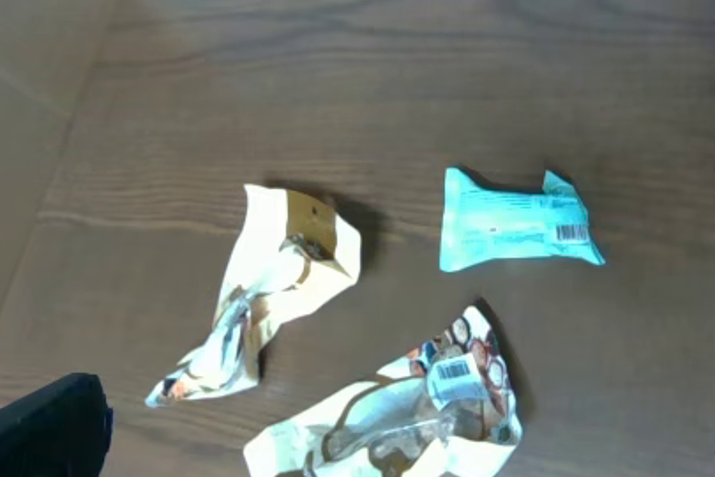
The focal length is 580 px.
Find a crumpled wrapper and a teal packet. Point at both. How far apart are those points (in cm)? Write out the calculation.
Crumpled wrapper: at (383, 430), depth ≈ 43.6 cm
Teal packet: at (504, 218), depth ≈ 43.9 cm
Difference across the image ≈ 18.6 cm
Depth difference = 43.9 - 43.6 = 0.3 cm
Total distance = sqrt(difference across the image^2 + depth difference^2) = sqrt(18.6^2 + 0.3^2) = 18.6 cm
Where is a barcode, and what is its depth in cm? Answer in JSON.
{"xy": [569, 234], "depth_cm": 42.7}
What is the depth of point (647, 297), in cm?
42.5
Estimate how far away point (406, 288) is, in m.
0.488
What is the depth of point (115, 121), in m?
0.686
